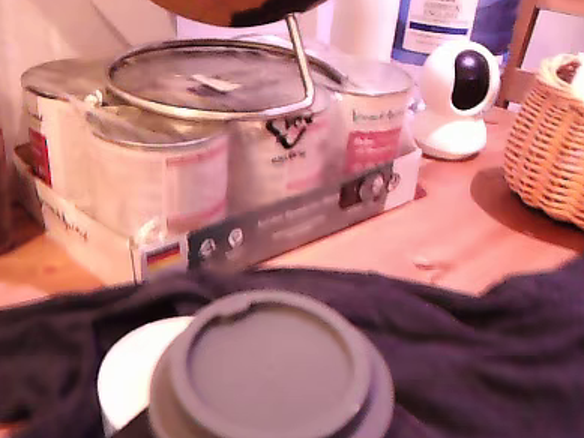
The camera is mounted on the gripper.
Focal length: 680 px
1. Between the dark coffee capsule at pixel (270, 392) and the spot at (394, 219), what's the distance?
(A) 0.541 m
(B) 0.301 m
A
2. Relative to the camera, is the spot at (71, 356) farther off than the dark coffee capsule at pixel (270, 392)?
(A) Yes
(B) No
A
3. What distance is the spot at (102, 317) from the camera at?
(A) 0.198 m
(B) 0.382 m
B
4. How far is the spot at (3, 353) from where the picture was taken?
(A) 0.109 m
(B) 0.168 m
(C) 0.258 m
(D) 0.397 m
D
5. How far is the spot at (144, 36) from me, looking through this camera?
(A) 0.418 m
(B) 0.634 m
B
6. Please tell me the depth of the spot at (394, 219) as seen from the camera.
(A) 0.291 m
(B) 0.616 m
B
